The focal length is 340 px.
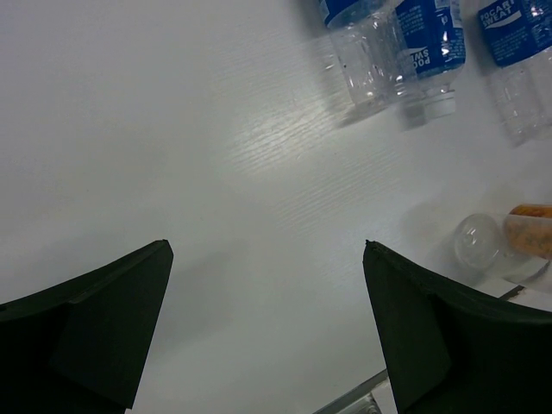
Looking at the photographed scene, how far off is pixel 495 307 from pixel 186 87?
0.312 meters

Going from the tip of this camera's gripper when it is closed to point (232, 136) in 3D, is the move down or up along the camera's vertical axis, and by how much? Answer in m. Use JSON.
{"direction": "up", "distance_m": 0.088}

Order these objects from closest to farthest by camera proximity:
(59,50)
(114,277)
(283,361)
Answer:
1. (114,277)
2. (59,50)
3. (283,361)

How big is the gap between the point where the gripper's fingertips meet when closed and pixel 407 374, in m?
0.074

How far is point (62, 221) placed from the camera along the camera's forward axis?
304 mm

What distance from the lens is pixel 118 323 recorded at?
0.103 m

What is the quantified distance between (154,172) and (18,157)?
0.375 ft

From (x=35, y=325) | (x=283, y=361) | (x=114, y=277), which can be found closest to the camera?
(x=35, y=325)

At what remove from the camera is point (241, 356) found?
349 mm

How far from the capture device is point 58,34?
29.4 cm

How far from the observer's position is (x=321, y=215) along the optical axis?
358 mm

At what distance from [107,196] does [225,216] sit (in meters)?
0.110

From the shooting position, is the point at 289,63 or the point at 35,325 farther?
the point at 289,63

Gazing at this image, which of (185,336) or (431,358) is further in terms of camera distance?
(185,336)

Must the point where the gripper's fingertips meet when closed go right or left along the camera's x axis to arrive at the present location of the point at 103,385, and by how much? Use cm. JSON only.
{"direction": "left", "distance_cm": 4.3}

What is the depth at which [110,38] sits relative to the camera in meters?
0.303

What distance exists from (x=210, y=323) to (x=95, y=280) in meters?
0.261

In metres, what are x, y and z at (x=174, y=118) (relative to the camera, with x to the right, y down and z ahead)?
(-0.099, -0.084, 0.319)

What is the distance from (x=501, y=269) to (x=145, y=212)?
42.0cm

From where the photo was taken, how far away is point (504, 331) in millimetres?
57

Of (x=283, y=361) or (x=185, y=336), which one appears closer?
(x=185, y=336)

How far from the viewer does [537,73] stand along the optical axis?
0.407 m

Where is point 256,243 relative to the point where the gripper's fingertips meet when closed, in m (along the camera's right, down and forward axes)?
(-0.016, 0.018, 0.196)

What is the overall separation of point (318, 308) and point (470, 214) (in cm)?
21.4

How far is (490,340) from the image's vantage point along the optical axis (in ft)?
0.198

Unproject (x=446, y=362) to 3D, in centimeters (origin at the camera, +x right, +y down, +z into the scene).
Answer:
(3.8, 3.5, 7.6)

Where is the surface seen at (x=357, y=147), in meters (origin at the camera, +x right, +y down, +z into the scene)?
(0.084, -0.065, 0.362)
